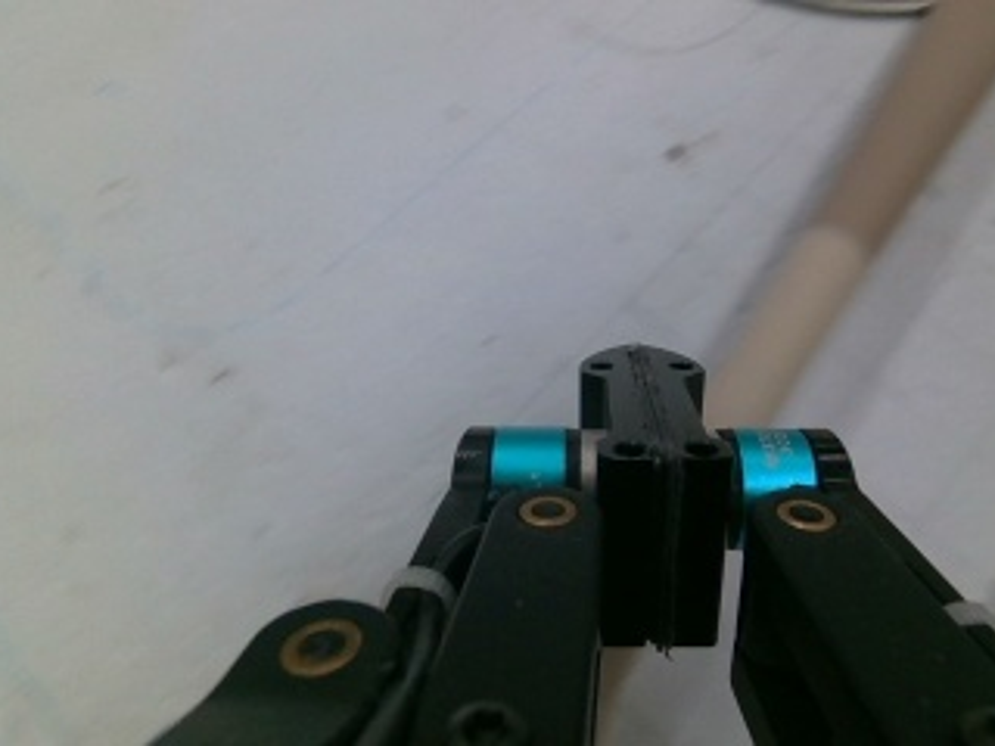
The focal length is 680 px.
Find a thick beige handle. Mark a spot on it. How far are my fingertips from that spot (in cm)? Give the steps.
Where the fingertips would meet: at (627, 417), depth ≈ 11.4 cm
Thick beige handle: at (965, 38), depth ≈ 17.1 cm
Ahead = object depth - fingertip depth = 17.1 - 11.4 = 5.7 cm
Right of the fingertips ≈ 9.1 cm
Down from the fingertips ≈ -9.3 cm
Straight-line distance = sqrt(ahead^2 + right^2 + down^2) = sqrt(5.7^2 + 9.1^2 + (-9.3)^2) = 14.2 cm
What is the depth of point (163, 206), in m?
0.17
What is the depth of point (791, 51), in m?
0.17
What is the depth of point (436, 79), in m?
0.18
